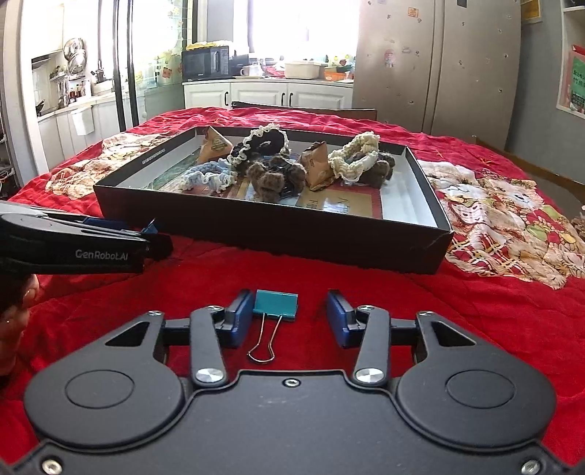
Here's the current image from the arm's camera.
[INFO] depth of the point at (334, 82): 159.8 cm
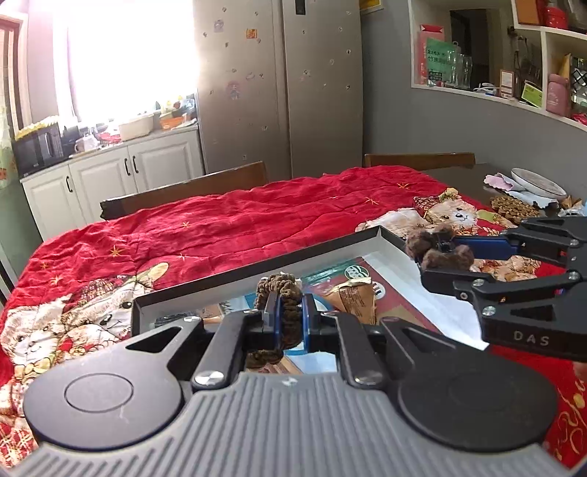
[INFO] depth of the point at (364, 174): 63.3 cm
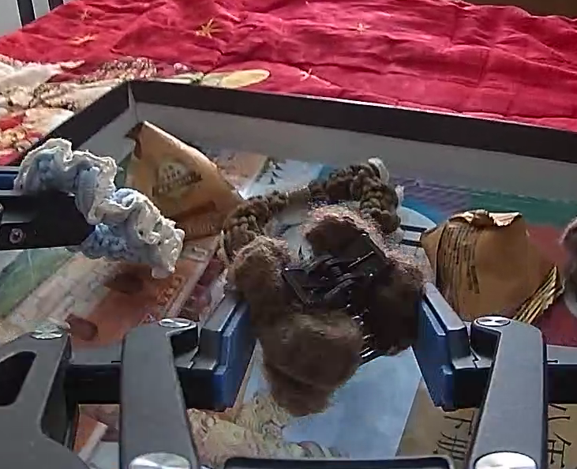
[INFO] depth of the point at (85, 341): 20.9 cm
